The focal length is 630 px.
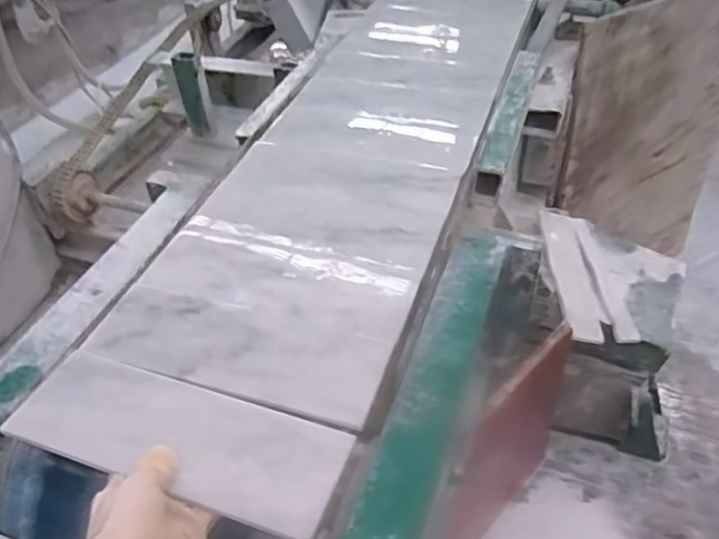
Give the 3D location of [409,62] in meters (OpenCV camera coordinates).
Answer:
(0.085, -0.350, 1.064)

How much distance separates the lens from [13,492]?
0.580m

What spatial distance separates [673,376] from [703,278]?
36.7 centimetres

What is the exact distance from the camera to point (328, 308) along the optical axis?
2.160 feet

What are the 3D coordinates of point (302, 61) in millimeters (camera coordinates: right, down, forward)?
(-97, -356, 1079)

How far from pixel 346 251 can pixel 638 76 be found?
0.860 meters

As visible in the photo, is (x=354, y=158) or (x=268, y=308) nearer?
(x=268, y=308)

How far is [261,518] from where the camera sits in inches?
19.57

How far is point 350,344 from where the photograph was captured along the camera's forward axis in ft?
2.069

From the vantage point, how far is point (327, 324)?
64.5cm

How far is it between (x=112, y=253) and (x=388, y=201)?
1.146ft

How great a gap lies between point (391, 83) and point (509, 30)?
0.897ft

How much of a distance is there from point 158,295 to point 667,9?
108.5 centimetres

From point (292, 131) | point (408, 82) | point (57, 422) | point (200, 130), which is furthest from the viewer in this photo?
point (200, 130)

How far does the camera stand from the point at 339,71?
1051 millimetres

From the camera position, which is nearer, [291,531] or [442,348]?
[291,531]

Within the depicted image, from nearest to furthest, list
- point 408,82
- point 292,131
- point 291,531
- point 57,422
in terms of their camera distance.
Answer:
point 291,531 → point 57,422 → point 292,131 → point 408,82

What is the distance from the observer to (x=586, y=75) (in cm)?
116.9

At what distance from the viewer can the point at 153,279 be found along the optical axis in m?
0.700

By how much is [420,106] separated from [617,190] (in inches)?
26.68

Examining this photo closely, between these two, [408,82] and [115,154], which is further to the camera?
[115,154]

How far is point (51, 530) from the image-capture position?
580 mm

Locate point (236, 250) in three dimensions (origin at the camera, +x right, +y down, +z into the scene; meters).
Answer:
(-0.141, -0.021, 0.720)
